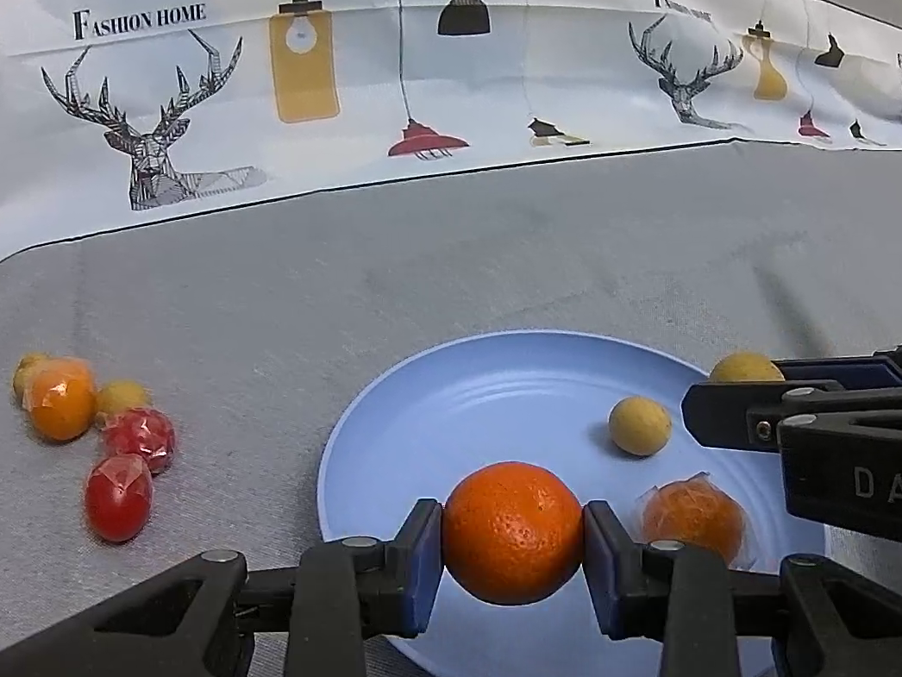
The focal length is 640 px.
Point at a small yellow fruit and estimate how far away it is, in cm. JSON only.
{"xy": [638, 424], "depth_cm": 27.9}
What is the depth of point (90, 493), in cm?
20.3
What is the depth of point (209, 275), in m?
0.376
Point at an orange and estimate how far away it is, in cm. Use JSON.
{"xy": [514, 522], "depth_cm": 13.7}
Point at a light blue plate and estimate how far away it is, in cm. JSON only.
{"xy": [533, 397], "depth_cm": 30.8}
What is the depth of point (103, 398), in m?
0.250
